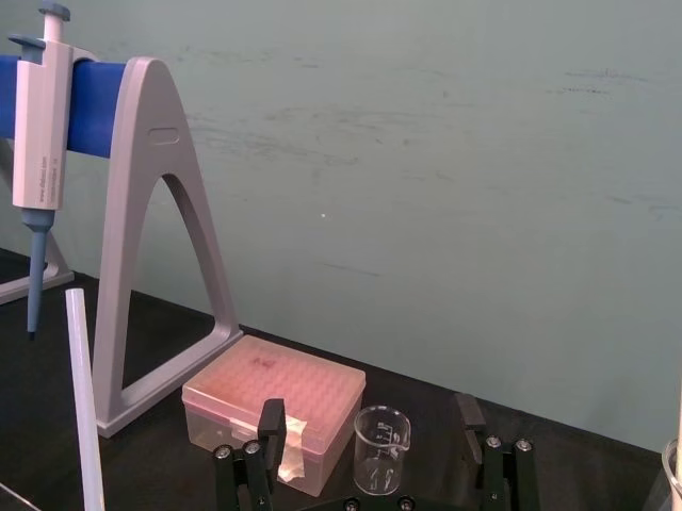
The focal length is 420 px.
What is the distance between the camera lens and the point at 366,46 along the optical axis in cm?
59.8

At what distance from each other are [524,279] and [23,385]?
23.99 inches

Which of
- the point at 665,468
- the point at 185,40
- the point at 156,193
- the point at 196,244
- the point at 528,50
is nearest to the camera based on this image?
the point at 665,468

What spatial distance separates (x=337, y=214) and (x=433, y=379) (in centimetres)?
33.3

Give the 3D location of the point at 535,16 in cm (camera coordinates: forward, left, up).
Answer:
(51.0, -23.3, 30.2)

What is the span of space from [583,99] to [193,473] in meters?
0.58

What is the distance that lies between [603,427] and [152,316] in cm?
67.0

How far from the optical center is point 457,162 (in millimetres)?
601

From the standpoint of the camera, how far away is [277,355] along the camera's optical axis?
1.160ft

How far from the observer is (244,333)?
0.47m

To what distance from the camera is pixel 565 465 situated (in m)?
0.32

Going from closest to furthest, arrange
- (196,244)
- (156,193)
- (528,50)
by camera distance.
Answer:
(196,244)
(528,50)
(156,193)

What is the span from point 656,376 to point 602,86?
40.5 cm

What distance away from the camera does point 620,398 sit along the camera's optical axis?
618 mm

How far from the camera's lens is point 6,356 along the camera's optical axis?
15.90 inches

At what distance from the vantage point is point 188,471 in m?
0.30

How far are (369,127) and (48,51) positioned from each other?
425mm

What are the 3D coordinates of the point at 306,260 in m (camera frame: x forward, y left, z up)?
(0.758, 0.070, 0.004)

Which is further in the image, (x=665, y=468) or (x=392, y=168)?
(x=392, y=168)

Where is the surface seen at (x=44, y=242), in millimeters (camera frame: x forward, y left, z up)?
(324, 235, 16)

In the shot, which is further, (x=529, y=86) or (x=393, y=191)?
(x=393, y=191)

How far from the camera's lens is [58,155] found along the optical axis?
12.21 inches

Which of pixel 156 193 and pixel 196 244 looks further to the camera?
pixel 156 193
